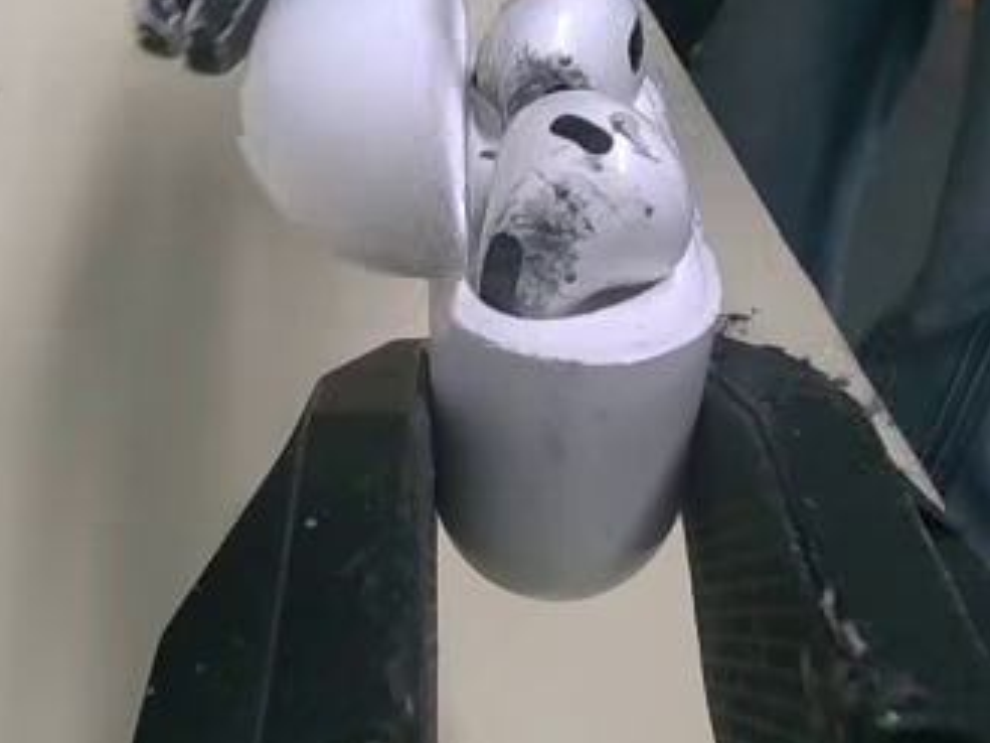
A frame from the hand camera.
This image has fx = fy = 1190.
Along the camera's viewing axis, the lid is 77 millimeters out.
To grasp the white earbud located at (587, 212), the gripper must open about 13 millimeters.
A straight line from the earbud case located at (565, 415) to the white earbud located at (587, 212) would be 13 millimeters long.
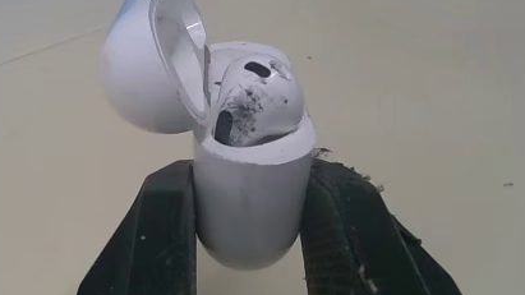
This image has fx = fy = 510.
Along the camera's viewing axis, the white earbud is 76 millimeters out.
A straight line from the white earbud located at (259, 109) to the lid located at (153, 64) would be 17 millimeters long.
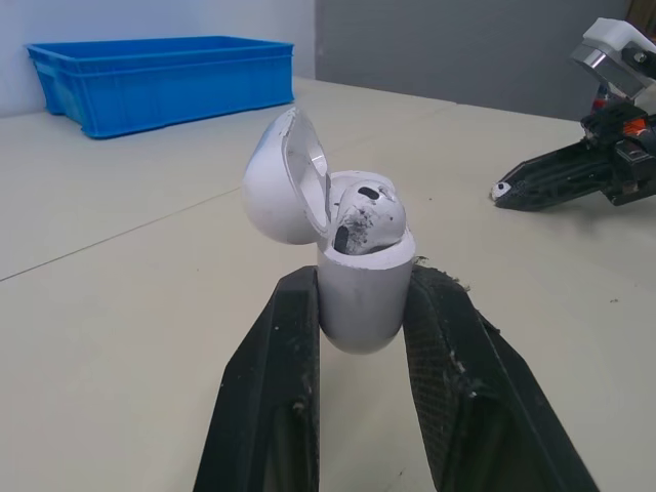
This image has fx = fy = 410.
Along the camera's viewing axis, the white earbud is 76 millimeters out.
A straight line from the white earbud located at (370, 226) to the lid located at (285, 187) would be 18 millimeters long.
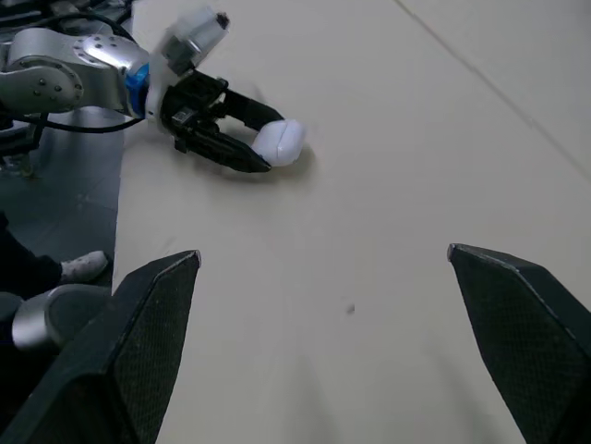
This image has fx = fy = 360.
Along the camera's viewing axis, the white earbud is 306 millimeters out.
